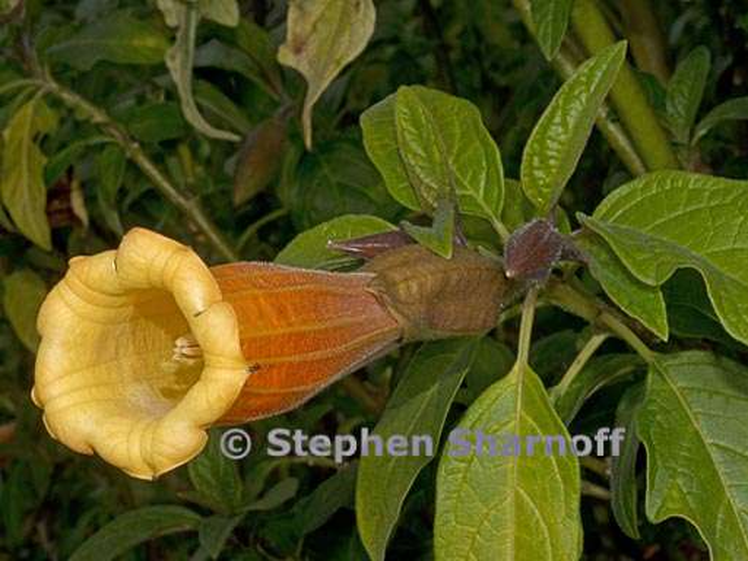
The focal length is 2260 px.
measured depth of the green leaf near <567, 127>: 75.6 centimetres
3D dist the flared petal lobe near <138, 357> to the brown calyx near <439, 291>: 9.9 centimetres
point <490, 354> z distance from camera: 100.6 centimetres
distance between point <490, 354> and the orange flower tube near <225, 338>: 35.8 centimetres
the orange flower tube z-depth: 66.0 centimetres
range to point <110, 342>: 71.8 centimetres
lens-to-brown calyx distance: 71.1 centimetres
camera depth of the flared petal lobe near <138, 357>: 72.2 centimetres
